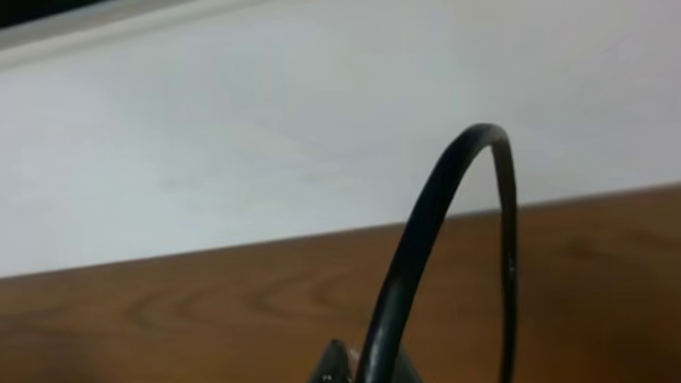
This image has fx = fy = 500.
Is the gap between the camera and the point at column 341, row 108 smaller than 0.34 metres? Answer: No
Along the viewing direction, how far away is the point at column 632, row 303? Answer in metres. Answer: 0.550 metres
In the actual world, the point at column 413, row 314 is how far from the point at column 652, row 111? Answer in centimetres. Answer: 36.6 centimetres
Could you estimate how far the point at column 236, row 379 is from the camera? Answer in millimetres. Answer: 610 millimetres
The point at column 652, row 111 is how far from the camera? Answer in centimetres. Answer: 56.8 centimetres
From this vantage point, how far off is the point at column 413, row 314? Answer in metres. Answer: 0.612 metres
